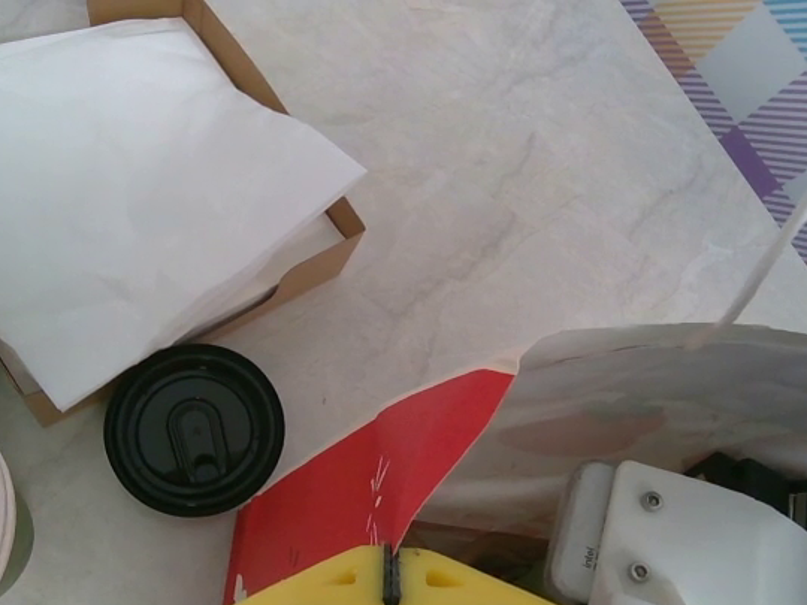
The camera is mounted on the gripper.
To bring the cardboard box at x=326, y=265 to the lid at x=193, y=417, is the motion to the right or to the left in the image?
left
Is the lid at x=193, y=417 narrow enough to be grasped by fingers that can open only to 5.3 centimeters?
no
With respect to the image's vertical axis, is the lid at x=193, y=417 displaced down or up from the cardboard box at x=326, y=265?
down
